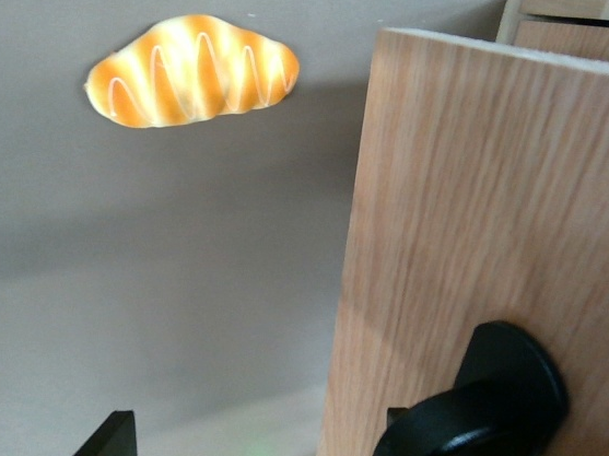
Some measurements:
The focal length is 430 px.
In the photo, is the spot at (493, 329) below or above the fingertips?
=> above
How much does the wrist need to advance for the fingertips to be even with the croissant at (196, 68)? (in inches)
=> 4.5 in
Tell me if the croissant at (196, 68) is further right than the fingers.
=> nope
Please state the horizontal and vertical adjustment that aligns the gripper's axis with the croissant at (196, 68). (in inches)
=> left by 1.7 in; up by 5.9 in
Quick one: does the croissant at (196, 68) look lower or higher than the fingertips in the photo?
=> higher
